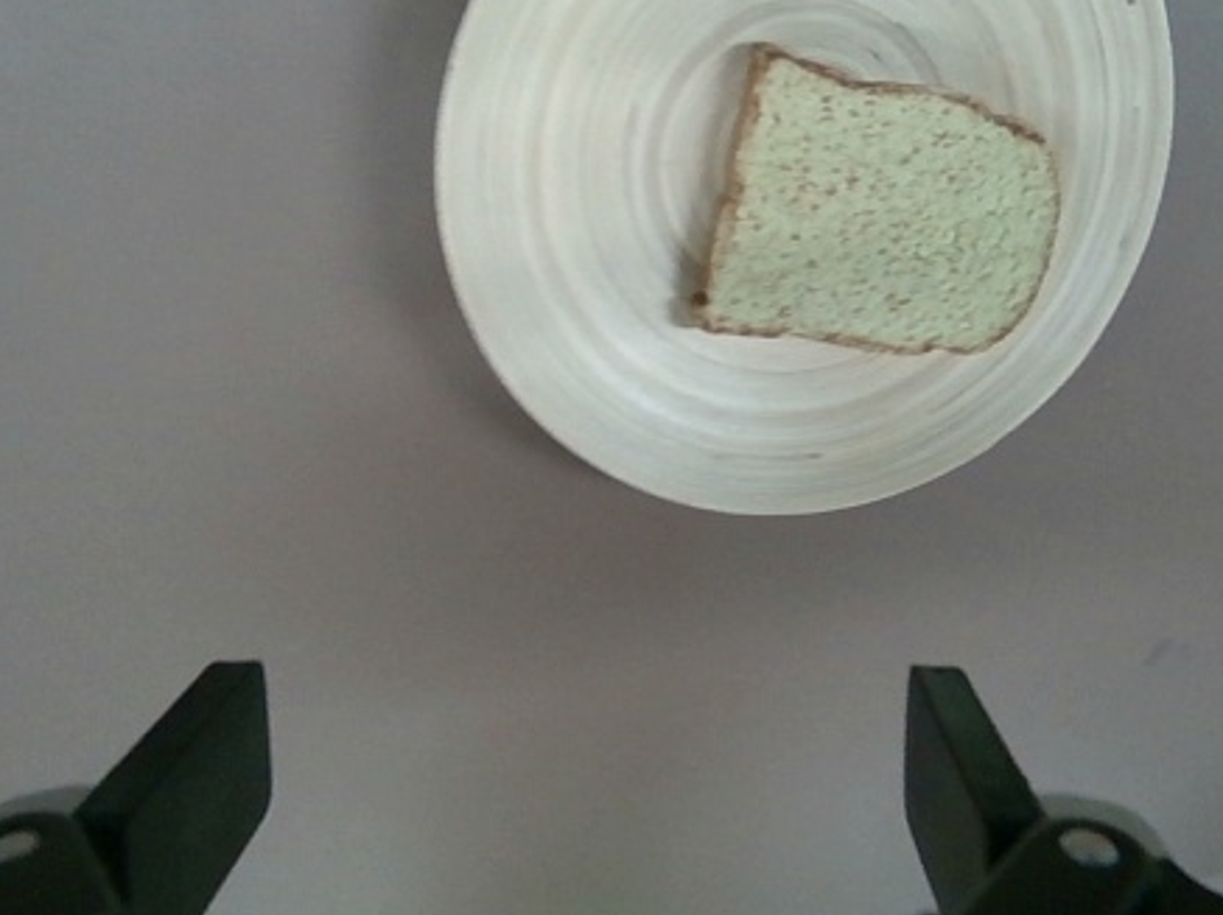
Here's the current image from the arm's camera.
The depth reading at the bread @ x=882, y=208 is 45 cm.
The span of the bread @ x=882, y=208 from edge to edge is 14 cm.
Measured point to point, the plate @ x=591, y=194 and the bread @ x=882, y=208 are 12 cm apart.
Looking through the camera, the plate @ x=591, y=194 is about 44 cm away.
